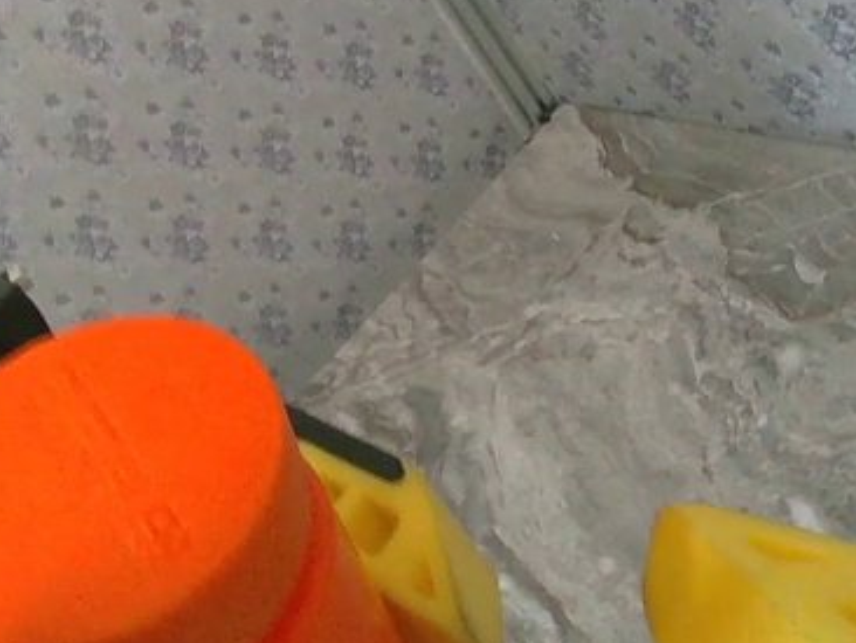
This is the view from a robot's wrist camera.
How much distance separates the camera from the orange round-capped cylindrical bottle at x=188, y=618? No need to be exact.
around 10 cm

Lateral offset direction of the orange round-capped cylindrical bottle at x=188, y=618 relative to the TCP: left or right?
left

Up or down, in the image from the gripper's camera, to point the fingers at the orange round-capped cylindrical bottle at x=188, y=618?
down

